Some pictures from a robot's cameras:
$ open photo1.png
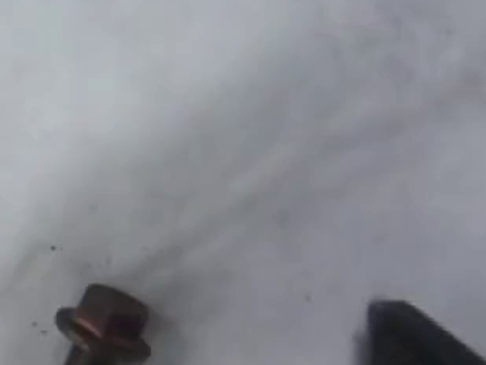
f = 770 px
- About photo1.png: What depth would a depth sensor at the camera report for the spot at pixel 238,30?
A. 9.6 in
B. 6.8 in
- B.
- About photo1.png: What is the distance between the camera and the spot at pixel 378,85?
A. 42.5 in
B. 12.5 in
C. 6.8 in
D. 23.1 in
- C.
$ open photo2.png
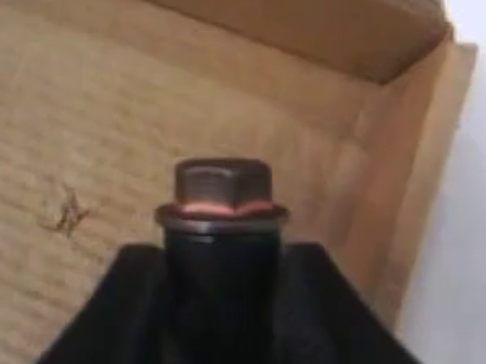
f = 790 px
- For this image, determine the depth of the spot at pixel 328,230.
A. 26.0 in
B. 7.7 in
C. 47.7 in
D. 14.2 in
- B.
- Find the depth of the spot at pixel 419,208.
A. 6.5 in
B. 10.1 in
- A.
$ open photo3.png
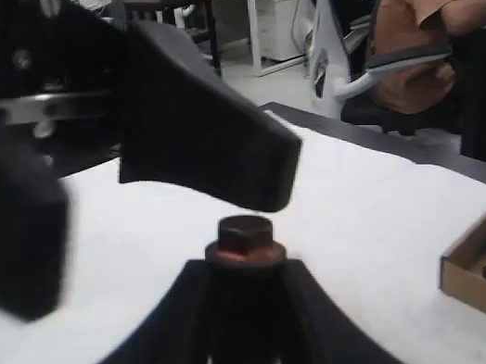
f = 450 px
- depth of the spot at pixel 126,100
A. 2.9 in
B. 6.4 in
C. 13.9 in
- B.
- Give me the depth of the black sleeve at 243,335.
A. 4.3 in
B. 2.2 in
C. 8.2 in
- A.
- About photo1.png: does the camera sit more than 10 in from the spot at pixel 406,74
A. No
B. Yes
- A.
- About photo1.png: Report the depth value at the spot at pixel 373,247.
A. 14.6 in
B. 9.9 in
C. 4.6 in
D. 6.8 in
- D.
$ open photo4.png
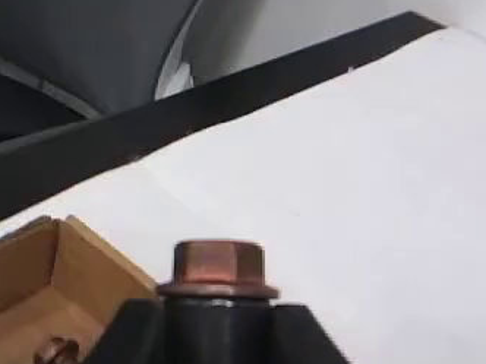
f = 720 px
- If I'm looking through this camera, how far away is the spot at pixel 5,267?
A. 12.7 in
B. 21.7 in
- A.
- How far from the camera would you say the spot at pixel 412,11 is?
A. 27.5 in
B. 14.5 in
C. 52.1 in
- A.
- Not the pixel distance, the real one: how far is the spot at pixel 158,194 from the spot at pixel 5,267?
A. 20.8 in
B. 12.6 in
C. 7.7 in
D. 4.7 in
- D.
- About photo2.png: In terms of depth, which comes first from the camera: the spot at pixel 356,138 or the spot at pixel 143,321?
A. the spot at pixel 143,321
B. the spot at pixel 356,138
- A.
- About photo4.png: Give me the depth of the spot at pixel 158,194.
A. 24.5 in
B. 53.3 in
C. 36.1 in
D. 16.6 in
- D.
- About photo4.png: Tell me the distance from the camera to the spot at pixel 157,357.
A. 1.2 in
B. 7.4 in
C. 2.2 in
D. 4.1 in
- D.
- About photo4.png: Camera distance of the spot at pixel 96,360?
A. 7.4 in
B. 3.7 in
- B.
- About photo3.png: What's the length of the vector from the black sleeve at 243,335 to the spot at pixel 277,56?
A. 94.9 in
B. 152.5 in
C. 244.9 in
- B.
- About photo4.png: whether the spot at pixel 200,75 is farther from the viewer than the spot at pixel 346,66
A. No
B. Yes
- B.
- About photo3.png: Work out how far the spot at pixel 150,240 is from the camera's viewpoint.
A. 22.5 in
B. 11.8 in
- A.
